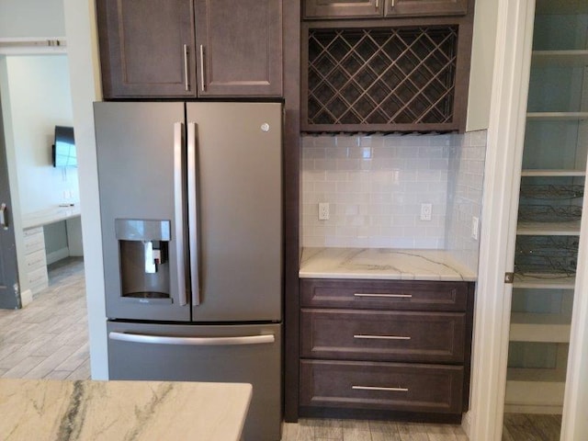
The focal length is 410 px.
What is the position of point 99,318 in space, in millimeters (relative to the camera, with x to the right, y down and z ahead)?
(-1049, 528, 2191)

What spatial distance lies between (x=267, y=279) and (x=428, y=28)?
156cm

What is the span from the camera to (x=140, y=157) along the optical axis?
1.88 metres

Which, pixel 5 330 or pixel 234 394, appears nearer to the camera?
pixel 234 394

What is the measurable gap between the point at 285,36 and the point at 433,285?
4.69 ft

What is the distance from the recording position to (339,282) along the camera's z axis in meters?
2.11

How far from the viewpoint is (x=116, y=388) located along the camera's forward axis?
1.06 meters

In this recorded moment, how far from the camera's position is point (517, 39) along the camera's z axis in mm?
1728

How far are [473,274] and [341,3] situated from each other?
153 cm

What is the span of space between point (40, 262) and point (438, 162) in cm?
414

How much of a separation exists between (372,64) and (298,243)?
116 centimetres

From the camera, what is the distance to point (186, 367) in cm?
201

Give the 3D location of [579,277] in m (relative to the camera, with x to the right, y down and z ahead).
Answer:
(1.01, 0.20, 1.44)

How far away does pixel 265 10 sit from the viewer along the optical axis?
193 cm

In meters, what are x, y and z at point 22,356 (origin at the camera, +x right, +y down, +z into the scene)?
(-2.06, 1.03, 3.08)

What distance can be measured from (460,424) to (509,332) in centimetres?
60

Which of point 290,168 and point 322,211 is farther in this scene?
point 322,211

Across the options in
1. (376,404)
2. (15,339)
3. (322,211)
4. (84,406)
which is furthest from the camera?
(15,339)

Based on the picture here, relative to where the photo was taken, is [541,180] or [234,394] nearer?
[234,394]

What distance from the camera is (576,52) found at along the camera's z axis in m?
1.94

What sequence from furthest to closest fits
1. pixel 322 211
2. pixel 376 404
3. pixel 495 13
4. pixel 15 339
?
pixel 15 339
pixel 322 211
pixel 376 404
pixel 495 13

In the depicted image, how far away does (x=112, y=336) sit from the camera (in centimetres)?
202

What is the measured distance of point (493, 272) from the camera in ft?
6.25
